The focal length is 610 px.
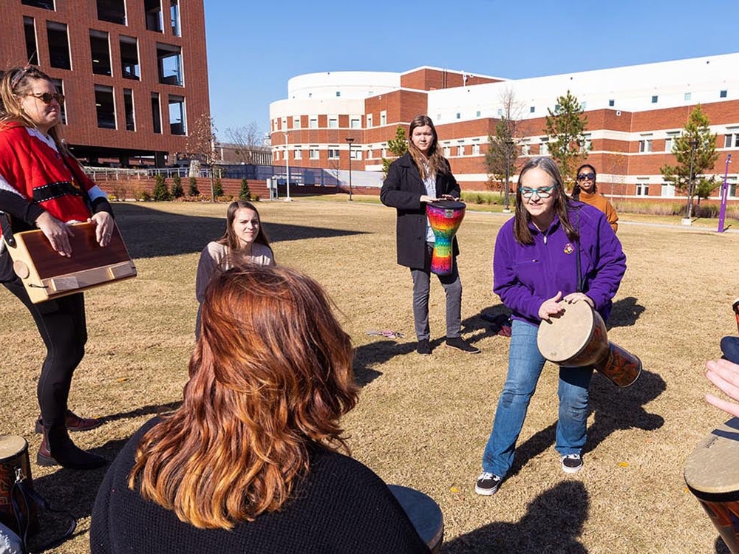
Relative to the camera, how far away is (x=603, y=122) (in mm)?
46446

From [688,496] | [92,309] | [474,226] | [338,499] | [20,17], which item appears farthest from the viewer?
[20,17]

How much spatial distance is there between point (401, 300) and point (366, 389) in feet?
11.5

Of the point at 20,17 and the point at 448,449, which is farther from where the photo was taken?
the point at 20,17

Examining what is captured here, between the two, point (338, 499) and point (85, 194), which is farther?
point (85, 194)

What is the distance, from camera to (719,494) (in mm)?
1359

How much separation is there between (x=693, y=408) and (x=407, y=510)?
3.58 metres

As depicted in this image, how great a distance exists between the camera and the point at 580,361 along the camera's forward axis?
3.07 m

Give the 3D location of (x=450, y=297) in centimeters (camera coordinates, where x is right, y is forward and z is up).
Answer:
(81, 585, -20)

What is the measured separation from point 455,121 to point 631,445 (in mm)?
62522

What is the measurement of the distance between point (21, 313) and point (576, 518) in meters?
7.18

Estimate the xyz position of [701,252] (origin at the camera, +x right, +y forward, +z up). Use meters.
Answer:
(8.32, 13.88, 0.63)

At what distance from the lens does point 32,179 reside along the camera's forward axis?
11.9ft

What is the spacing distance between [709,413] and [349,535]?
398cm

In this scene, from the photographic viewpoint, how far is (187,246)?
14479 millimetres

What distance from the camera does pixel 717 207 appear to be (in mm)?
36717

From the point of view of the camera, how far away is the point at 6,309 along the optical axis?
8.39 meters

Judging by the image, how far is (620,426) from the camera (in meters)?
4.12

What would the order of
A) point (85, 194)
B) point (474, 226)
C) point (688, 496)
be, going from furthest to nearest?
point (474, 226) > point (85, 194) > point (688, 496)

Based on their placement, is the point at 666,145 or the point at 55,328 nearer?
the point at 55,328

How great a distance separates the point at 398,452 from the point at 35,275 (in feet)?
7.28

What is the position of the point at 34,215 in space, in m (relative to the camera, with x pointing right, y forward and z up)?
(-1.64, 3.53, 0.31)

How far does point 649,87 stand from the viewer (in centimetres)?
5021
